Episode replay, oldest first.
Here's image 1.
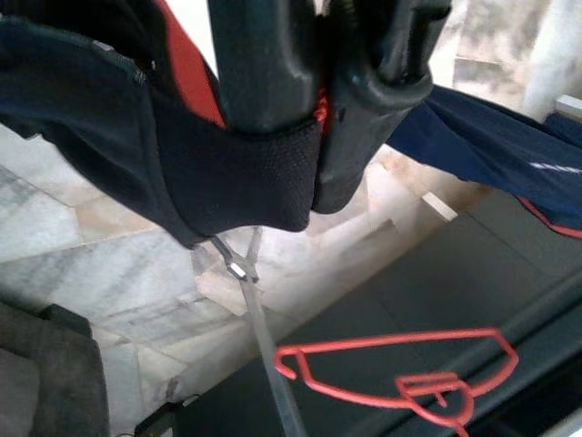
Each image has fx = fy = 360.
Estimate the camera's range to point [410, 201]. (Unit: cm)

135.2

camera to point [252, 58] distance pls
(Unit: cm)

7.9

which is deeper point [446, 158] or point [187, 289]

point [187, 289]

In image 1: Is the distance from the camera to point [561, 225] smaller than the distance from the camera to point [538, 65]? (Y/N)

Y.

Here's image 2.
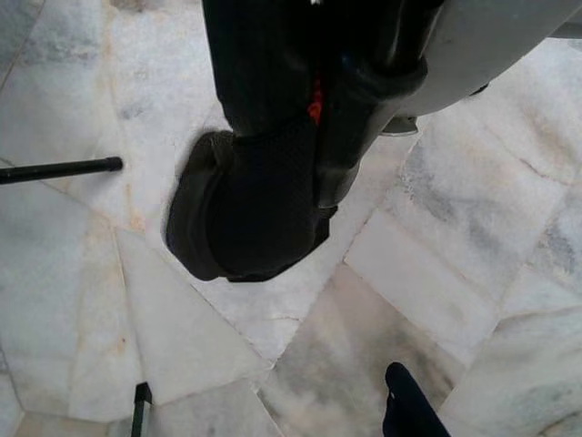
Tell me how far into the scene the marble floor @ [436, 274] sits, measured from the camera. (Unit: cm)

64.9

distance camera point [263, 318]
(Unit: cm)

65.4

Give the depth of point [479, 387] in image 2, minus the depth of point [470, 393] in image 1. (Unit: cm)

19.4

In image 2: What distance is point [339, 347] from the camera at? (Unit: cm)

66.3

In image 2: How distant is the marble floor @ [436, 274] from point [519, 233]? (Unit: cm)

16.4

